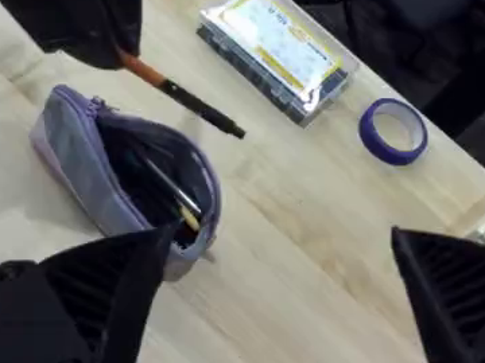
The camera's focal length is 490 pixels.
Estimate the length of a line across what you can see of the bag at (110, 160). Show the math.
Real size ≈ 20.9 cm
Opposite edges: (42, 111), (213, 234)
Apparent size = √((213 - 42)² + (234 - 111)²) = 211 px
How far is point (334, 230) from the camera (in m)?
0.598
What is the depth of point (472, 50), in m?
2.306
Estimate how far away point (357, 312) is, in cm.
56.0
